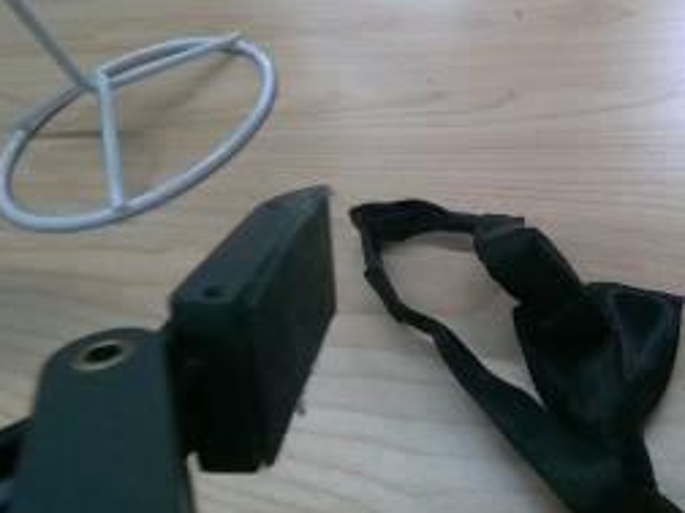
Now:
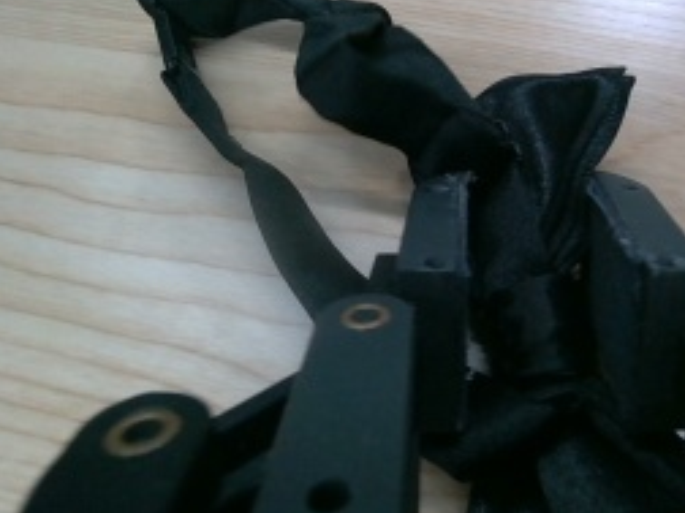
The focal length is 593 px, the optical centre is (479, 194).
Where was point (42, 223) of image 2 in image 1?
hidden
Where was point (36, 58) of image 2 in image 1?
hidden
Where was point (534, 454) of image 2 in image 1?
out of view
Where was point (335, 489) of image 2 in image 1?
on the gripper
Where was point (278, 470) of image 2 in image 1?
on the gripper
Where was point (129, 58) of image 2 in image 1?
hidden
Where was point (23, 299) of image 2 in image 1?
hidden
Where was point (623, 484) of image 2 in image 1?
out of view
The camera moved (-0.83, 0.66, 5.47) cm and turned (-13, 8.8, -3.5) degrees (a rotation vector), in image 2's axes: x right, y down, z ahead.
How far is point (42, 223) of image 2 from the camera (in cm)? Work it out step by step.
Match in image 1: hidden, so can't triangulate
Depth ~ 11.9 cm
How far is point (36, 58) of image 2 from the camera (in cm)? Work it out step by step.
Match in image 1: hidden, so can't triangulate
Depth ~ 14.2 cm
